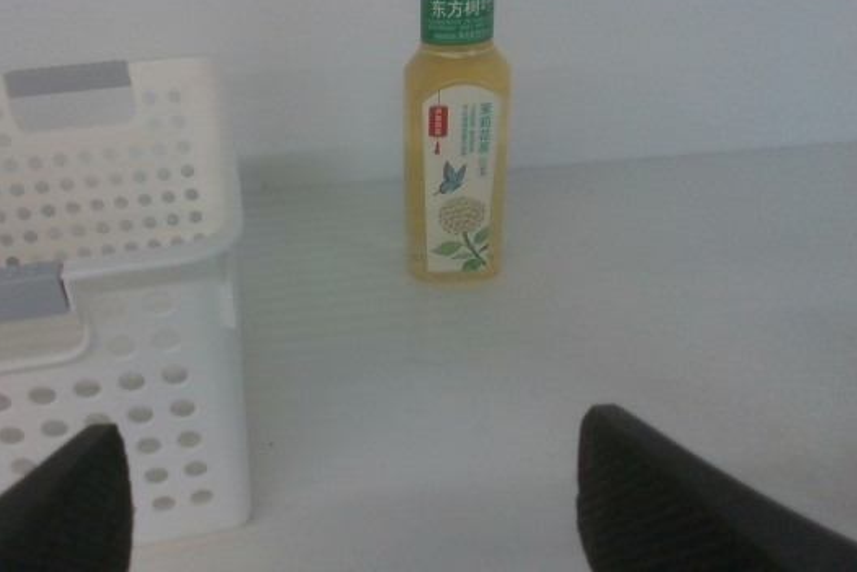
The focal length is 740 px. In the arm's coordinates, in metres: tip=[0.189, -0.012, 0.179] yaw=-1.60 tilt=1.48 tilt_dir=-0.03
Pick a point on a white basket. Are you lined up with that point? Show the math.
White basket: at (30, 312)
Spot straight below the gripper: below the image
Gap right in the image ≈ -0.095 m
Gap up in the image ≈ 0.096 m
Image right, in the arm's axes = (cos(yaw), sin(yaw)) = (cos(-1.60), sin(-1.60)) = (-0.029, -1.000)
Image up, in the arm's axes = (-sin(yaw), cos(yaw)) = (1.000, -0.029)
Move = gap right × image right + gap up × image up = -0.095 × (-0.029, -1.000) + 0.096 × (1.000, -0.029) = (0.099, 0.092) m
Goal = tip + move = (0.189, -0.012) + (0.099, 0.092) = (0.288, 0.080) m
Distance to move = √(0.099² + 0.092²) = 0.135 m
Lined up (within 0.02 m)? 0.135 ≥ 0.02, so no
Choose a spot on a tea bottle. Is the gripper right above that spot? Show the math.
Tea bottle: at (457, 140)
Spot straight below the gripper: below the image
Gap right in the image ≈ 0.065 m
Gap up in the image ≈ 0.316 m
Image right, in the arm's axes = (cos(yaw), sin(yaw)) = (cos(-1.60), sin(-1.60)) = (-0.029, -1.000)
Image up, in the arm's axes = (-sin(yaw), cos(yaw)) = (1.000, -0.029)
Move = gap right × image right + gap up × image up = 0.065 × (-0.029, -1.000) + 0.316 × (1.000, -0.029) = (0.314, -0.074) m
Goal = tip + move = (0.189, -0.012) + (0.314, -0.074) = (0.503, -0.086) m
Distance to move = √(0.314² + (-0.074)²) = 0.323 m
Lined up (within 0.02 m)? 0.323 ≥ 0.02, so no
